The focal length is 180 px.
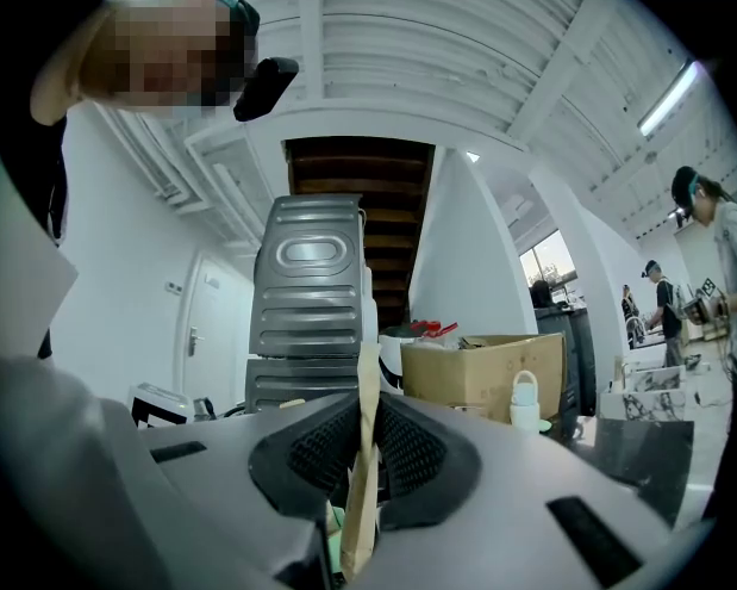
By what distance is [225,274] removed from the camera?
2.113 m

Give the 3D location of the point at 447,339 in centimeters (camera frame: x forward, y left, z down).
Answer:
(68.9, -32.2, 18.0)

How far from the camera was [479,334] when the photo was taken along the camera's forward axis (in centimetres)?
108.1

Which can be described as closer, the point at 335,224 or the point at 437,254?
the point at 335,224

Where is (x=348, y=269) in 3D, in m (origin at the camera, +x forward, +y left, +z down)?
(0.768, 0.087, -0.108)

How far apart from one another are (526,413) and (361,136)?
6.304ft

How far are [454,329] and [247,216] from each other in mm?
2217

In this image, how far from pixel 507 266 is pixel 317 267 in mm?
990

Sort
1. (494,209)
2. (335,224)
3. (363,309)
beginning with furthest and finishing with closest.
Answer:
1. (494,209)
2. (335,224)
3. (363,309)

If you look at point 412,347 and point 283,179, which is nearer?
point 412,347

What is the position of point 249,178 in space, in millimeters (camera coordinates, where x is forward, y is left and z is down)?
(1443, 1184, -1171)

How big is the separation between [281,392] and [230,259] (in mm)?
2454

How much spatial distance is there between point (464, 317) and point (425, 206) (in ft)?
3.548

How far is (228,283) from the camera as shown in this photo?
2.164m

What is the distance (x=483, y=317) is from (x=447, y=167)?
1.314 metres

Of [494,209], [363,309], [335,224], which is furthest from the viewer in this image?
[494,209]

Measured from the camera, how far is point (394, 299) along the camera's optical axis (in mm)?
2364

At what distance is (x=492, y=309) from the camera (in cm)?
96.4

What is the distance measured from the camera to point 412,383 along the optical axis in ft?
2.499

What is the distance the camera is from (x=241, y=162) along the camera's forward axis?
1262 millimetres

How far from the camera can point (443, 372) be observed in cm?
50.8

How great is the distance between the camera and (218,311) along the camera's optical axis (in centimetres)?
197.4

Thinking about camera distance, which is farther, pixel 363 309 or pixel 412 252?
pixel 412 252
